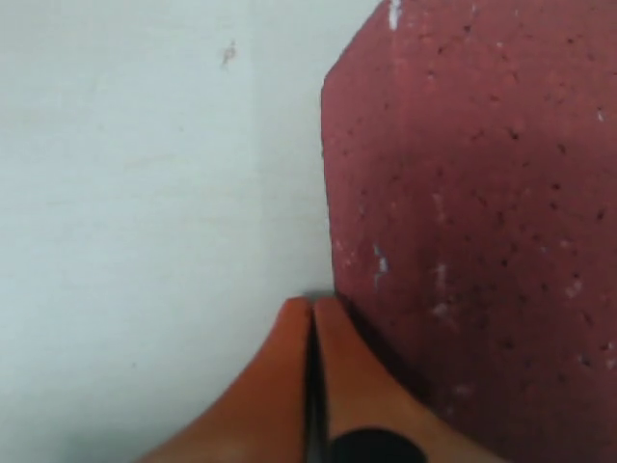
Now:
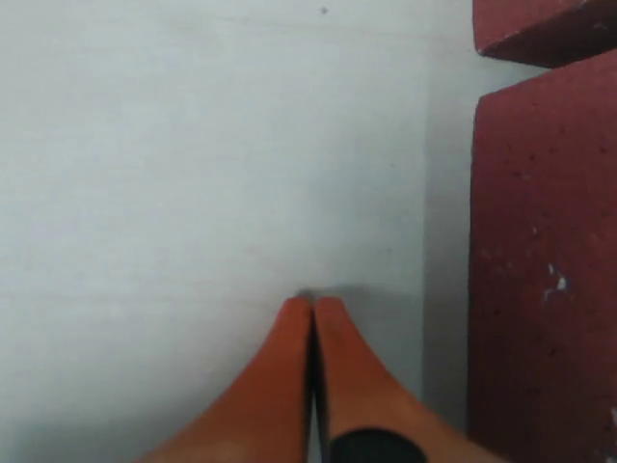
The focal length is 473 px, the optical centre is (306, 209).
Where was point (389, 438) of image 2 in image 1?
on the gripper
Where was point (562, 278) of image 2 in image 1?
moved
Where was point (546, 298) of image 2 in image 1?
moved
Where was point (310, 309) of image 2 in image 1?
on the gripper
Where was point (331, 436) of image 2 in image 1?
on the gripper
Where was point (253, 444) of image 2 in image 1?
on the gripper
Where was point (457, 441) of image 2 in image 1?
on the gripper
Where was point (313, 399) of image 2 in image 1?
on the gripper
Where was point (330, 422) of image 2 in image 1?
on the gripper
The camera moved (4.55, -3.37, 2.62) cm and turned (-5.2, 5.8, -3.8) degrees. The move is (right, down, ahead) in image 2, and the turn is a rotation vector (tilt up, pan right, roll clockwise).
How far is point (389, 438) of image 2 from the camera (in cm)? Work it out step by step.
Match in image 1: it moves with the camera, so can't triangulate
Depth ≈ 6.2 cm
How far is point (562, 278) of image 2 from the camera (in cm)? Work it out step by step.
Match in image 1: it moved, so can't triangulate
Depth ≈ 11.7 cm
